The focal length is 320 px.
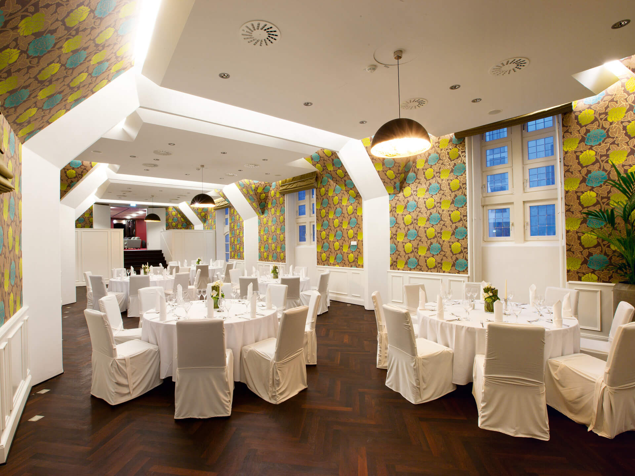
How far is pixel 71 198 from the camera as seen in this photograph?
8412 millimetres

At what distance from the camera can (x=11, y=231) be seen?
2.95 meters

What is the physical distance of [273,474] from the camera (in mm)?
2164

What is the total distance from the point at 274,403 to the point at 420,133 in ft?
9.57

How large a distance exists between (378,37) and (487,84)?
174 cm

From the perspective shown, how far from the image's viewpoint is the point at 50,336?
370 cm

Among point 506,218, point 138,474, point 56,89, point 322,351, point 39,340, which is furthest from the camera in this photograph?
point 506,218

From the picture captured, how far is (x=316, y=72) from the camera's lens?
3.43 metres

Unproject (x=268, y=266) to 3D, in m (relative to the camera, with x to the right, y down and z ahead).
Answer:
(-1.72, 1.01, 11.12)

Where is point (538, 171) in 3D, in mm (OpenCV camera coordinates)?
(3652, -1110, 5501)

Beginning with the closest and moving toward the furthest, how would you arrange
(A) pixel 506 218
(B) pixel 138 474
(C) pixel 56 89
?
(B) pixel 138 474 → (C) pixel 56 89 → (A) pixel 506 218

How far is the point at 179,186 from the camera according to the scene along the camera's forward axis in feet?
36.4

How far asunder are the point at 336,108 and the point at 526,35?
216 cm

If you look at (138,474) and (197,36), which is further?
(197,36)

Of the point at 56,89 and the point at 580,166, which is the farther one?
the point at 580,166

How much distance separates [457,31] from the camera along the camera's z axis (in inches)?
111

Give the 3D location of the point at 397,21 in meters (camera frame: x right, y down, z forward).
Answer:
(0.65, -1.77, 2.66)

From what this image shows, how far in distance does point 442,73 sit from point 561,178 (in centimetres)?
287

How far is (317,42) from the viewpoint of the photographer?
291 centimetres

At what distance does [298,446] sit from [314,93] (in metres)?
3.66

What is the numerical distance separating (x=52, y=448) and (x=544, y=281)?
6588 mm

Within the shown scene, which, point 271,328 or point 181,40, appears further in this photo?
point 271,328

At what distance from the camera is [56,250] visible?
3.87 m
